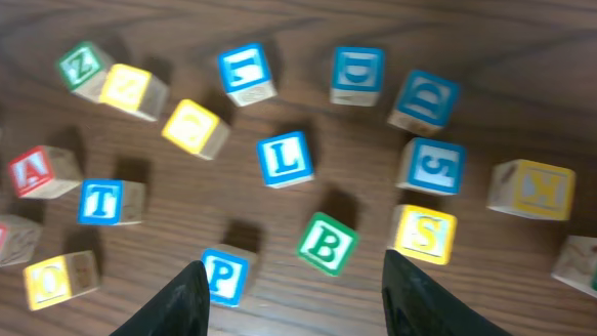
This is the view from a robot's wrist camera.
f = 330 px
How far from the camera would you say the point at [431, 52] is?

Around 246 millimeters.

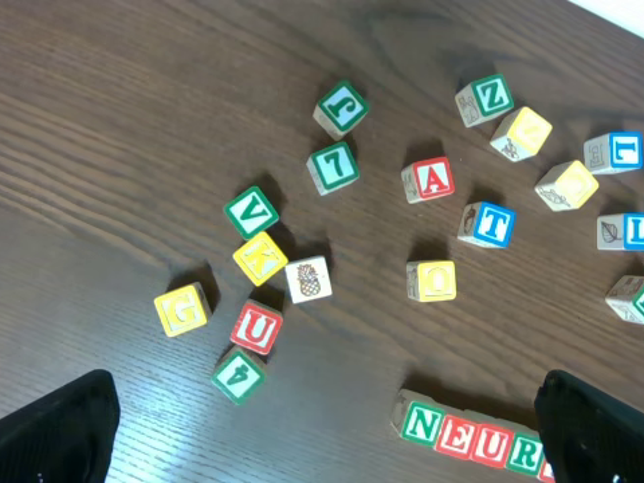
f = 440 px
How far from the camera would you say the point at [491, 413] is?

Around 372 millimeters.

